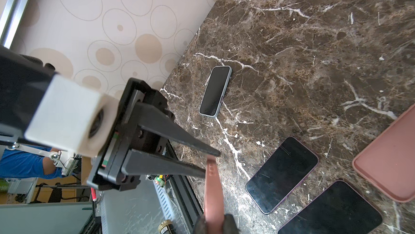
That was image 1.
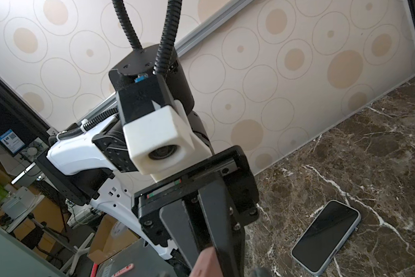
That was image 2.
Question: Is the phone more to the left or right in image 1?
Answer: right

